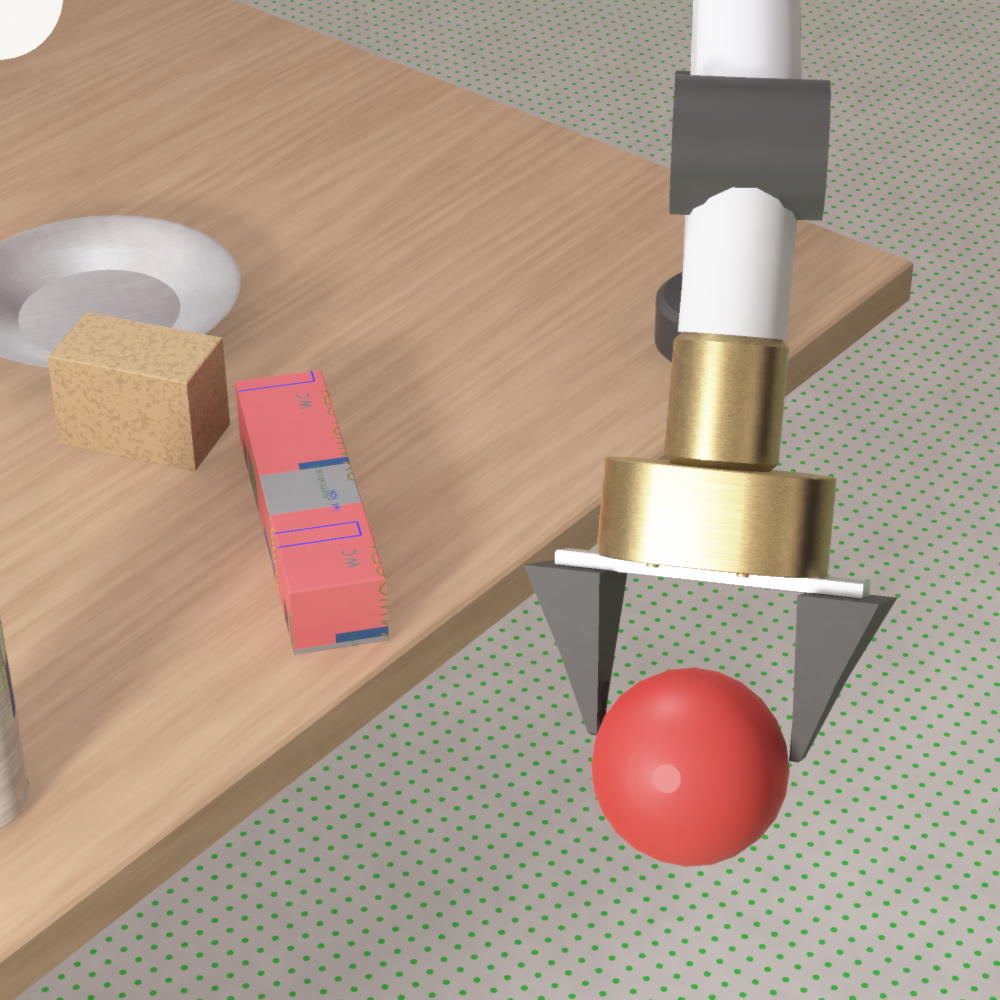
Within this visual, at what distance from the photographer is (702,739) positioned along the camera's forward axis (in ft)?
2.929

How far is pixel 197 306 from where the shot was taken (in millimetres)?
1445

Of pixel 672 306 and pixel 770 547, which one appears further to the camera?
pixel 672 306

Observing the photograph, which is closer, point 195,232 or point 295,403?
point 295,403

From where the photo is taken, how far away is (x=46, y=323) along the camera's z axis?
1441 mm

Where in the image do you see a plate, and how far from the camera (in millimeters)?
(109, 280), 1479 millimeters

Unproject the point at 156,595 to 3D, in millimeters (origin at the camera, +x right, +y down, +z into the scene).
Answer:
(-173, 48, 1247)

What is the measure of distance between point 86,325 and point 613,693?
931 mm

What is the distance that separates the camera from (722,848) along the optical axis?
903 millimetres

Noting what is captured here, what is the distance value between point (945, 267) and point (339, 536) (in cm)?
163.9

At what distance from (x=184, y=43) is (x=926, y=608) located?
90.9 centimetres

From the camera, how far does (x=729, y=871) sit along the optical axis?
1.998 meters

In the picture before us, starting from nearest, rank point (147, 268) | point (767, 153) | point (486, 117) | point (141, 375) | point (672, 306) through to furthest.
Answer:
point (767, 153)
point (141, 375)
point (672, 306)
point (147, 268)
point (486, 117)

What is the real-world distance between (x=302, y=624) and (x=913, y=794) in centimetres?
99.2

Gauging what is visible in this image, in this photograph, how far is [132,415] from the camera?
52.02 inches

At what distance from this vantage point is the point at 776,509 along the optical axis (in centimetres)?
89.2

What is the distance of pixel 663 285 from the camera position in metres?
1.415

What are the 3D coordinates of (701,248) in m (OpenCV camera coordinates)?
(0.074, -0.092, 0.907)
